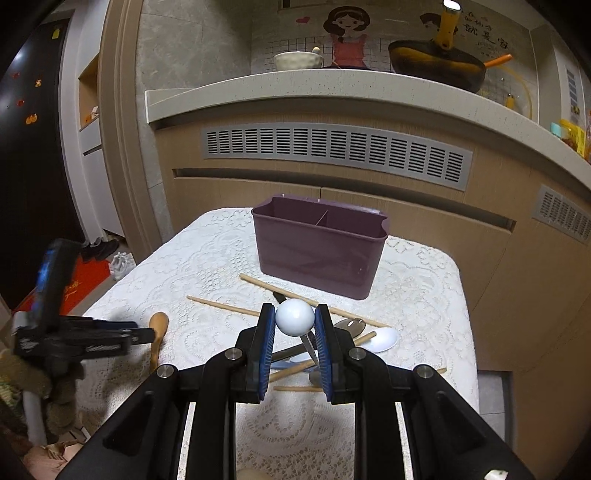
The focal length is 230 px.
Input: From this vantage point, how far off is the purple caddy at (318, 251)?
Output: The camera is 0.298 m from the purple caddy at (318, 251).
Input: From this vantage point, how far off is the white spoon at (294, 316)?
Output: The camera is 0.115 m from the white spoon at (294, 316).
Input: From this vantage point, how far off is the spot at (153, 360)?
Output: The camera is 0.220 m from the spot at (153, 360).
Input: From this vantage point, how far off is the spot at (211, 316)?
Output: The camera is 0.290 m from the spot at (211, 316).
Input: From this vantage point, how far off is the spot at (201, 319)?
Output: The camera is 0.285 m from the spot at (201, 319).
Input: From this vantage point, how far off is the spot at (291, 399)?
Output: The camera is 0.198 m from the spot at (291, 399).
